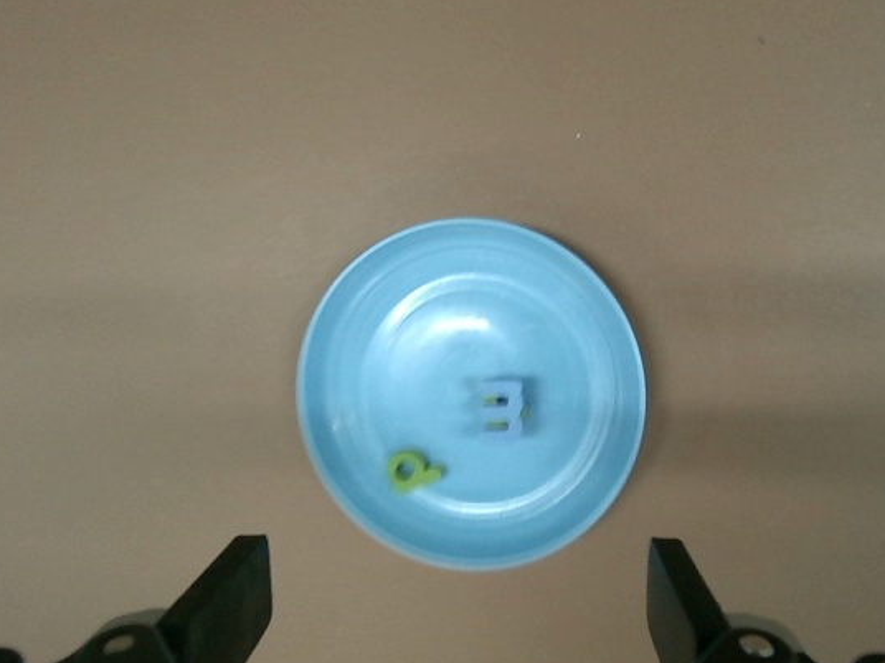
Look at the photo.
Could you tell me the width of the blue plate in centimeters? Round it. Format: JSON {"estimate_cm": 20}
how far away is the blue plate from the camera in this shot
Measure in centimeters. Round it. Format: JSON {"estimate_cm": 38}
